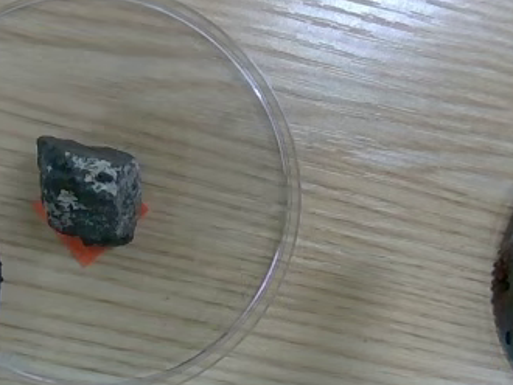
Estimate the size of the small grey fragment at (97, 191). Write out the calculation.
Actual size: about 2.1 cm
Edge pixels: (41, 191), (140, 191)
Size in the image = 140 - 41 = 99 px
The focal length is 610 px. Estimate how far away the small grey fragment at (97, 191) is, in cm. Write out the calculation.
Depth = focal length * actual size / size in the image = 610 * 2.1 / 99 = 12.9 cm
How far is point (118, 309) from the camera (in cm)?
14.9
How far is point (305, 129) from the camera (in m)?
0.146
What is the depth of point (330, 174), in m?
0.149
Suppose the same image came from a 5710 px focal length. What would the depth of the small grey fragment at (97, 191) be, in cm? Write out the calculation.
Depth = focal length * actual size / size in the image = 5710 * 2.1 / 99 = 121.1 cm
